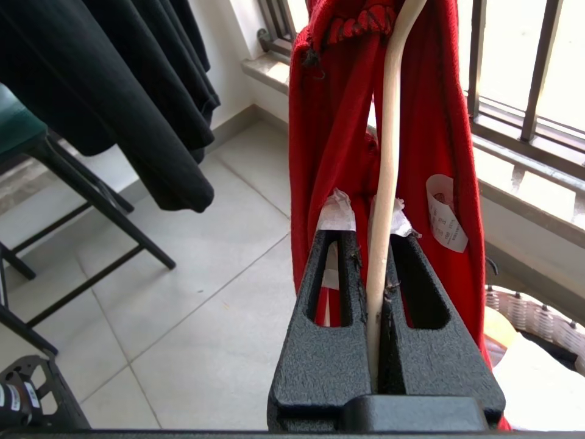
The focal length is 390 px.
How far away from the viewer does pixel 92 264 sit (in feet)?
4.62

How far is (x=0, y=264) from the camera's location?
123.8 cm

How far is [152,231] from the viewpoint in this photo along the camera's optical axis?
141.6 centimetres

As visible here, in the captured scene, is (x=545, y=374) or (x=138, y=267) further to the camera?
(x=138, y=267)

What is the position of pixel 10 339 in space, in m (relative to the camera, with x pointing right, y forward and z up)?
(-0.881, 1.318, -0.378)

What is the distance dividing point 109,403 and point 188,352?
0.752ft

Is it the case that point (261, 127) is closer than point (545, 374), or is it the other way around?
point (545, 374)

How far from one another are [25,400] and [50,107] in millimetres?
454

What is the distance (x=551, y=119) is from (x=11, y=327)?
1.38m

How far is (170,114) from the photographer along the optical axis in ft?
1.97

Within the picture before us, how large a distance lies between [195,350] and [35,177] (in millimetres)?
803

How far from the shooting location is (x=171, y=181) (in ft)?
1.86

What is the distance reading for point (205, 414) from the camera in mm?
952

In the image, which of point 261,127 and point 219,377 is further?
point 261,127

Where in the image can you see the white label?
(446, 213)

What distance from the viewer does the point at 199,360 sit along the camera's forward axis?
104.6 centimetres

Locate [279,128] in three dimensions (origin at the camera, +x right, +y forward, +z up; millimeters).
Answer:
(-47, 1566, 358)

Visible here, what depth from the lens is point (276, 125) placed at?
1578 millimetres
